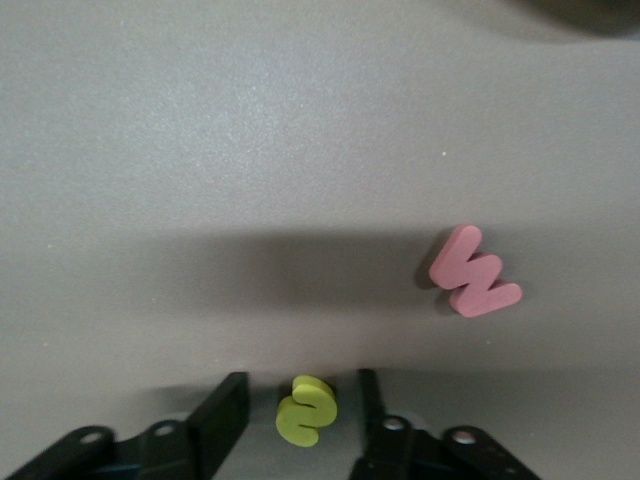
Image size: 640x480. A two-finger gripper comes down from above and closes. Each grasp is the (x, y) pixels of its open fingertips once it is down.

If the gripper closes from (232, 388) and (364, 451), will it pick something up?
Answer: Yes

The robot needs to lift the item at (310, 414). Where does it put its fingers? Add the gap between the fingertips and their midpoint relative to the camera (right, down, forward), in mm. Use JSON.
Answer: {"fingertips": [[260, 383], [351, 432]], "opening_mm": 43, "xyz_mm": [-6, 65, 153]}

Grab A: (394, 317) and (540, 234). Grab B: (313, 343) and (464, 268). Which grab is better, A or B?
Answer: A

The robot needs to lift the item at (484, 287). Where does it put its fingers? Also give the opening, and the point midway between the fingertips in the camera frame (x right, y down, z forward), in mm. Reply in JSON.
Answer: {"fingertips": [[418, 312], [513, 237]], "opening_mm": 47, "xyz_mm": [55, 12, 150]}

